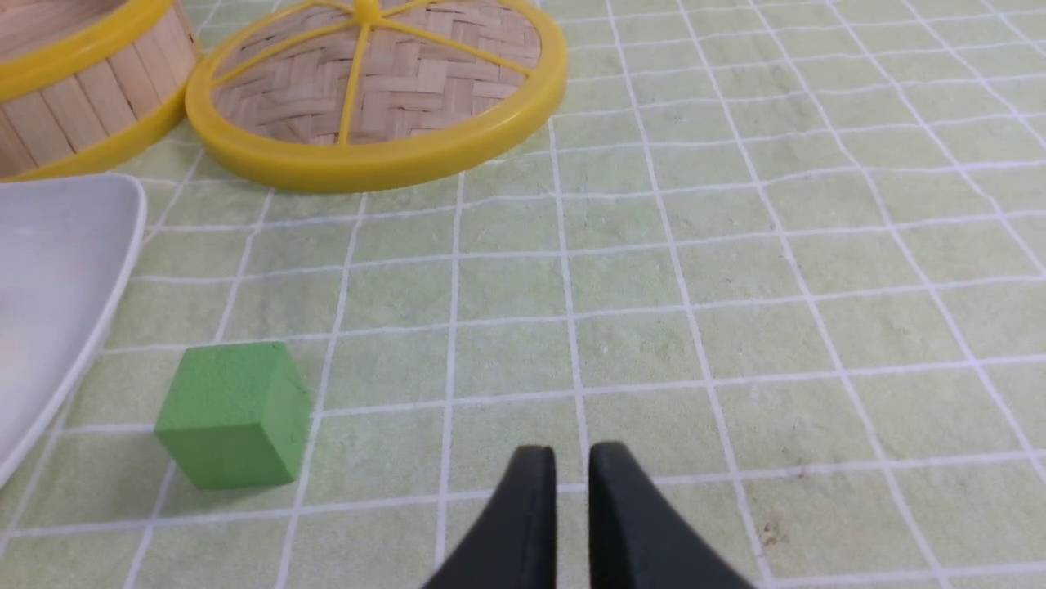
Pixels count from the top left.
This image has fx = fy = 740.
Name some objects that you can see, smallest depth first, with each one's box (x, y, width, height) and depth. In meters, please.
1. green cube: [154, 343, 158, 146]; 0.232 m
2. white plate: [0, 174, 147, 313]; 0.345 m
3. yellow woven basket: [0, 0, 200, 182]; 0.384 m
4. yellow woven lid: [186, 0, 380, 192]; 0.396 m

